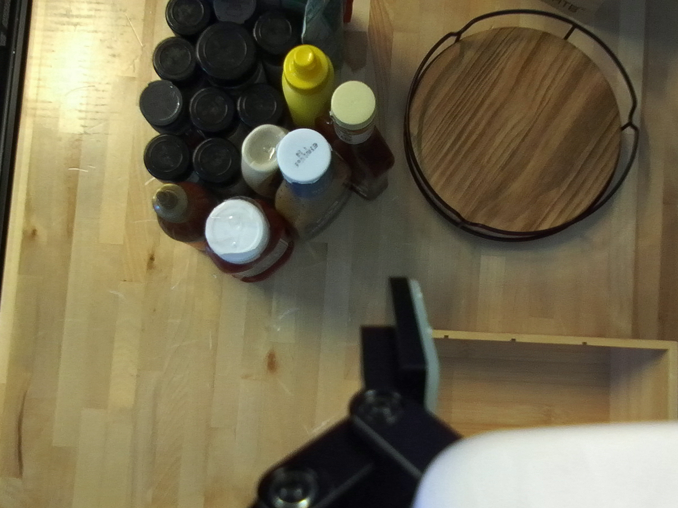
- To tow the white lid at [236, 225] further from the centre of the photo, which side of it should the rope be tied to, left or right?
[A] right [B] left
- B
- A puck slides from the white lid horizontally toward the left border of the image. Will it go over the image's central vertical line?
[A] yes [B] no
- B
